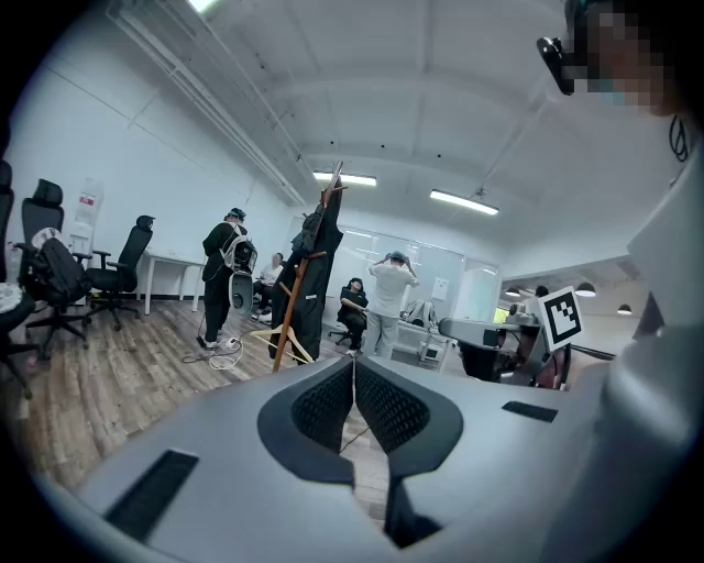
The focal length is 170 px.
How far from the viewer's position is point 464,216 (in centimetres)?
354.8

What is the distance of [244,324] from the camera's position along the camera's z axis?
2342 millimetres

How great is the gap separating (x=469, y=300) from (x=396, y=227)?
249.2 cm

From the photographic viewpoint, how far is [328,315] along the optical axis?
3.961 meters

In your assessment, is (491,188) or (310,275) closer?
(310,275)

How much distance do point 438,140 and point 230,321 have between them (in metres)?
4.643

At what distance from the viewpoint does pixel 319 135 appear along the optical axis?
2827 mm

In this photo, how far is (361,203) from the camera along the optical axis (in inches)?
155.82

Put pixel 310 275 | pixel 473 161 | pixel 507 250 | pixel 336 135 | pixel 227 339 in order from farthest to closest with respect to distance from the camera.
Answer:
pixel 507 250 > pixel 336 135 > pixel 473 161 > pixel 227 339 > pixel 310 275

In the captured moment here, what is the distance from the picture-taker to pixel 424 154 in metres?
2.671

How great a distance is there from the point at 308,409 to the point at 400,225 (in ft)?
13.651

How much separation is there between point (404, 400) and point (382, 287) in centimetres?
203.9

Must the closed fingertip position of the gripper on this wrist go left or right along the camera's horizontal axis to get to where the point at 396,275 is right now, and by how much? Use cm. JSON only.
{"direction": "right", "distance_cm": 51.7}

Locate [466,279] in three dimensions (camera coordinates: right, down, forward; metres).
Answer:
(2.698, 0.007, 3.527)

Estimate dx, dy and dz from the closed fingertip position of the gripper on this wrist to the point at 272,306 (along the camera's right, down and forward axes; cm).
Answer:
(-51.1, 11.1, 84.7)

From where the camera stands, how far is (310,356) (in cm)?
86.7

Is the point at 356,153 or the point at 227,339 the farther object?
the point at 356,153

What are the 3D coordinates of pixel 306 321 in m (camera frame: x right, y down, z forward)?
(-0.254, 0.226, 0.855)

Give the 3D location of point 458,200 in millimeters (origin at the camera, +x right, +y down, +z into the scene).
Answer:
(1818, -1380, 2465)

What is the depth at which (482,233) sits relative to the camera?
346.5 cm

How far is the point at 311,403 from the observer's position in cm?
7.2

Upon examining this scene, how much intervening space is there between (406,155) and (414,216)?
1.412m

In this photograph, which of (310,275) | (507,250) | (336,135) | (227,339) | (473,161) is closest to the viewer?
(310,275)

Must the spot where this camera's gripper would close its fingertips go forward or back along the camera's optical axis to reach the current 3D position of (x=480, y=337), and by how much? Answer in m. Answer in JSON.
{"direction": "forward", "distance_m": 0.075}

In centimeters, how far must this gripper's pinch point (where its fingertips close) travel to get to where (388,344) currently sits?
224.5

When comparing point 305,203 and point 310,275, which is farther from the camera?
point 305,203

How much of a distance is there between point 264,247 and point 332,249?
12.070ft
